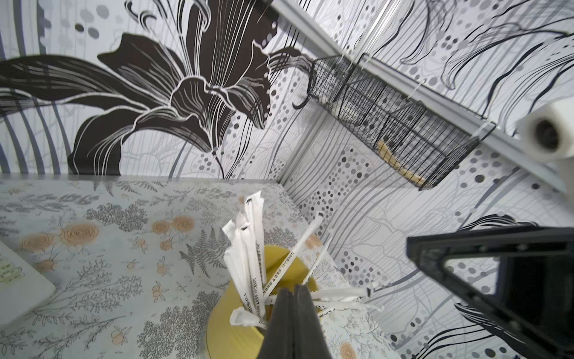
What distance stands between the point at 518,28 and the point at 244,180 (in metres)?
0.692

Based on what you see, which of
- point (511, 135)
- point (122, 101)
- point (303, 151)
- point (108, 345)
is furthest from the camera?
point (303, 151)

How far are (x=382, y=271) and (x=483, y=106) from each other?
16.69 inches

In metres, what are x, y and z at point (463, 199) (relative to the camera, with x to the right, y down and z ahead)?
(0.375, 0.038, 0.441)

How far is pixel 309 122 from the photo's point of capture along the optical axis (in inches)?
26.18

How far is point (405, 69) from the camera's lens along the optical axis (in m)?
0.515

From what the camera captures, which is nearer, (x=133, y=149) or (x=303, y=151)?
(x=133, y=149)

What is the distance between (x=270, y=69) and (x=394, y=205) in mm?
445

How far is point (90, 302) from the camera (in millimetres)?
262

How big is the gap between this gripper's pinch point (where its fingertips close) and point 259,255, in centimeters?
14.5

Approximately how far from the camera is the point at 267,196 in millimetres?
635

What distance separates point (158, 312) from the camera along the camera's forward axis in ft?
0.954

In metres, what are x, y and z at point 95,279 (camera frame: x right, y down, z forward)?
(-0.270, 0.128, 0.280)

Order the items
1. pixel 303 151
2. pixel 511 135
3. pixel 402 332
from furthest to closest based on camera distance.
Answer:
pixel 303 151 > pixel 402 332 > pixel 511 135

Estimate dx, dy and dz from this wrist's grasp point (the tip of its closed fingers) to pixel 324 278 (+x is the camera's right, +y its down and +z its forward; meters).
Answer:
(0.086, 0.182, 0.420)

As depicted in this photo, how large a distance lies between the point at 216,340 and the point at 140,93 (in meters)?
0.396

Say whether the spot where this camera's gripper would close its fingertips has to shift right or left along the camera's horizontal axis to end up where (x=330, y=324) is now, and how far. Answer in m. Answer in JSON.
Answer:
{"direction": "right", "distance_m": 0.084}

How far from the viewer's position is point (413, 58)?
0.502 metres

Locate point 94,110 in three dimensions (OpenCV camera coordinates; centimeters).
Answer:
(-33.7, -11.3, 34.7)

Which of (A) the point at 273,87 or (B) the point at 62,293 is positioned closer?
(B) the point at 62,293

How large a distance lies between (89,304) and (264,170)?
0.504m

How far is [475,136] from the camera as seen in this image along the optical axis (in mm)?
402

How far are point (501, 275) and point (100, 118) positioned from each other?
54.9 centimetres

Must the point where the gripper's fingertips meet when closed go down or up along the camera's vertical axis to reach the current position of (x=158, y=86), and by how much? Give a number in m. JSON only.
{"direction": "up", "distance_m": 0.215}

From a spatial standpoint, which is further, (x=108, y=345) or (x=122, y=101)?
(x=122, y=101)

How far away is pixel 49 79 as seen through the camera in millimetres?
297

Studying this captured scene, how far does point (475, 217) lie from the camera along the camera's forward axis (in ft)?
1.401
